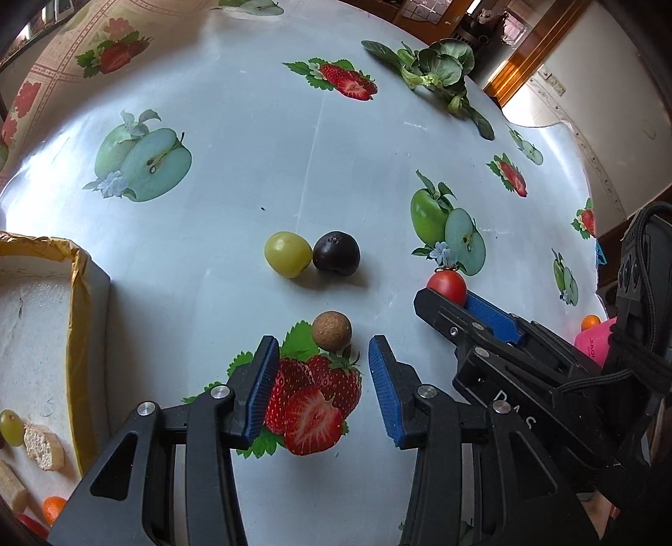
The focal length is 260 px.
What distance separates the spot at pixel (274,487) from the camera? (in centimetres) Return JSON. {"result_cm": 10.3}
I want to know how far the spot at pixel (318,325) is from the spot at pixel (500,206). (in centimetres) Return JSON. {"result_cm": 25.3}
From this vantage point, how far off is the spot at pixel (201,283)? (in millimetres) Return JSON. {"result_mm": 133}
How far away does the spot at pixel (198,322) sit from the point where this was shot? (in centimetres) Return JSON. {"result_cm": 12.6}
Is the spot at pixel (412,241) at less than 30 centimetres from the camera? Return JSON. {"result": true}
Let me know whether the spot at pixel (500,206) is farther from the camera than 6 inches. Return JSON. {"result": true}
